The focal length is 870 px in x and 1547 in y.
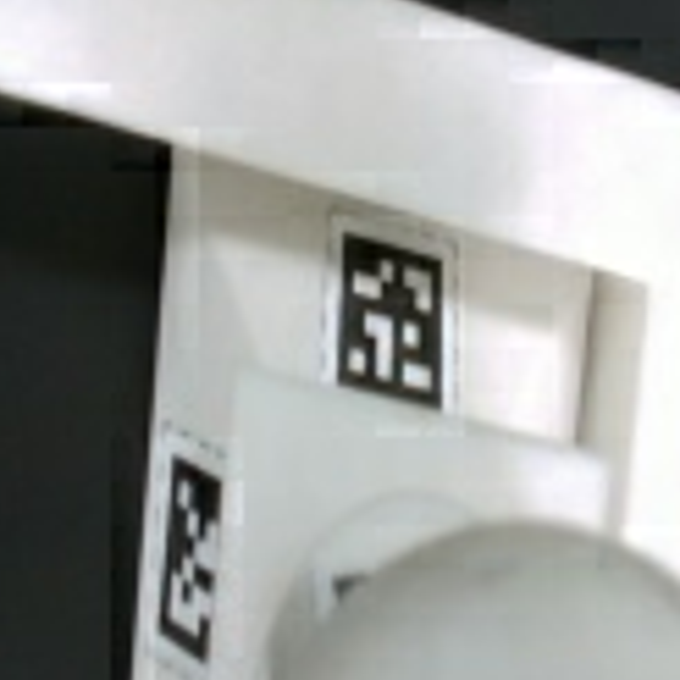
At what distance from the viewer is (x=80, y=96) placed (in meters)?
0.15

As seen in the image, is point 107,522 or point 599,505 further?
point 107,522

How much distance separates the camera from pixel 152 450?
0.17 m

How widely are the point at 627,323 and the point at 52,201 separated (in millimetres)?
113

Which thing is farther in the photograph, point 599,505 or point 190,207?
point 190,207

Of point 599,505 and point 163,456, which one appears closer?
point 599,505

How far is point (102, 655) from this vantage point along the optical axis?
0.604ft

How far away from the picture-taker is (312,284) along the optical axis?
0.17m

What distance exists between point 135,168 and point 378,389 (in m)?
0.06

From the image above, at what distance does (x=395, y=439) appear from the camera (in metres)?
0.12

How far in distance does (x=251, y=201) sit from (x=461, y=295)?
42 mm

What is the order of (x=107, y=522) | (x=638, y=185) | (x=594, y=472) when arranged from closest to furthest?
(x=594, y=472), (x=638, y=185), (x=107, y=522)

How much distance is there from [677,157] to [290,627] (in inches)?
3.52

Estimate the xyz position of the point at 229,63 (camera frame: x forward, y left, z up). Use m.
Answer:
(0.148, 0.018, 0.026)

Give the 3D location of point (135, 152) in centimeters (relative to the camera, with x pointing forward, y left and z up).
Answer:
(17.9, 4.0, 2.1)

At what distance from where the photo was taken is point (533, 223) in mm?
156

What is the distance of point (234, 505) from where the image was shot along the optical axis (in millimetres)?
121

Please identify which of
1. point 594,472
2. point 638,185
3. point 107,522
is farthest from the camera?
point 107,522

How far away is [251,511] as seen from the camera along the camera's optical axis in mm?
121

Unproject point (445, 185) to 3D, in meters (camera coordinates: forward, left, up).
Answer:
(0.154, -0.019, 0.015)

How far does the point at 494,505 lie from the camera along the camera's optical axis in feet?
0.42

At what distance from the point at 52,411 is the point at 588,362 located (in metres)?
0.11
